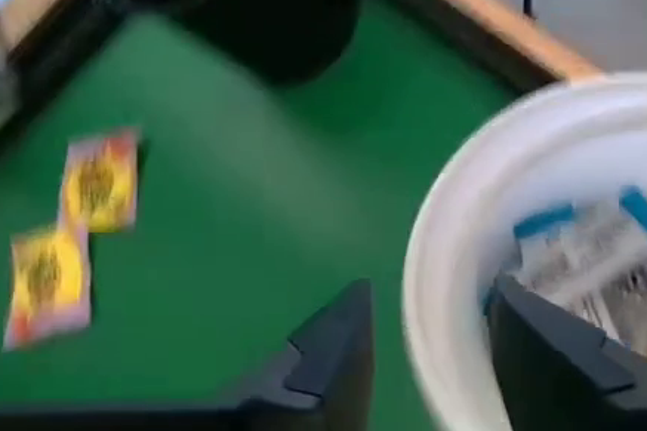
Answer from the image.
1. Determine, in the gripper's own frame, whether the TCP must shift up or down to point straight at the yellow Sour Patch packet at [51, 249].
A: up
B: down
B
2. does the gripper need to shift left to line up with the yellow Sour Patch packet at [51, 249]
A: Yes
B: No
A
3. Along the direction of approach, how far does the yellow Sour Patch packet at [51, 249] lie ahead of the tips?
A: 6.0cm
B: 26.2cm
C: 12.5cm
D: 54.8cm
B
